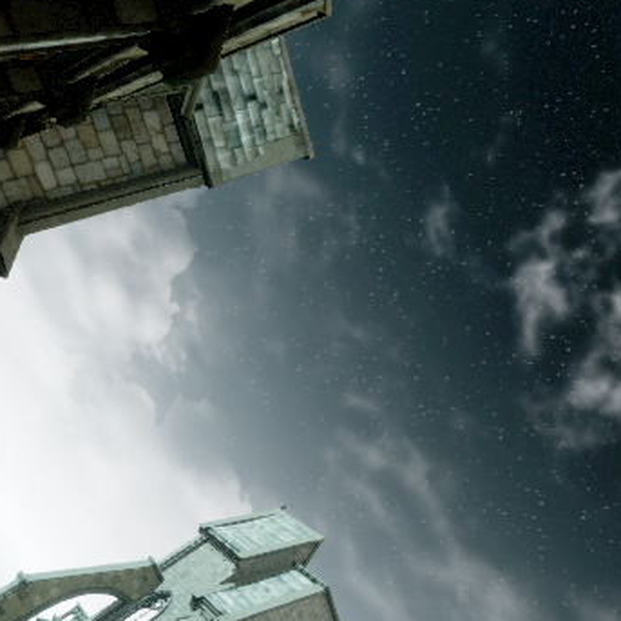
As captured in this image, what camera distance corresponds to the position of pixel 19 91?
7.29 meters

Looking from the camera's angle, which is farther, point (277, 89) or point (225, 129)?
point (277, 89)

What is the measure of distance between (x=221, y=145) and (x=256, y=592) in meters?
26.0

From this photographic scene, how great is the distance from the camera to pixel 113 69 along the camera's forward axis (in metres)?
7.51

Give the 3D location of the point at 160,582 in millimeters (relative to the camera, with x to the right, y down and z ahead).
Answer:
(-9066, 16681, 34299)

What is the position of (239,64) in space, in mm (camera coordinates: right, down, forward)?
(-1916, -6963, 18406)

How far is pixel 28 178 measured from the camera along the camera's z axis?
14.5 m

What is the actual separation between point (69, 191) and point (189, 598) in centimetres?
2608

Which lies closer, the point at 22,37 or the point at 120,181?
the point at 22,37

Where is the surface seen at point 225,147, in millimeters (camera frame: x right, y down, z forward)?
(-2300, -4453, 17673)

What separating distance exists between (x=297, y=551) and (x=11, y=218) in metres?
28.8

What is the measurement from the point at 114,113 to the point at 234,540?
92.3 feet

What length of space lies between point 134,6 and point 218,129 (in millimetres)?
13069

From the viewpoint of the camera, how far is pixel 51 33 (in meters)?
4.46

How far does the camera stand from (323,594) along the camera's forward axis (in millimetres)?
33237

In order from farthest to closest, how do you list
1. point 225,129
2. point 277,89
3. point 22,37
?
point 277,89, point 225,129, point 22,37

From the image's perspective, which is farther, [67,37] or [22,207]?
[22,207]

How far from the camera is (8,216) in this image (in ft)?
46.3

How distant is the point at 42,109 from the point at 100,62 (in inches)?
166

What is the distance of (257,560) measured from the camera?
3425cm

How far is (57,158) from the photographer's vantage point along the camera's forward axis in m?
14.9

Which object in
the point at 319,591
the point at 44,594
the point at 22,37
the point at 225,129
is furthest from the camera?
the point at 319,591

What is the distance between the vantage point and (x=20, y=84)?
23.9 ft
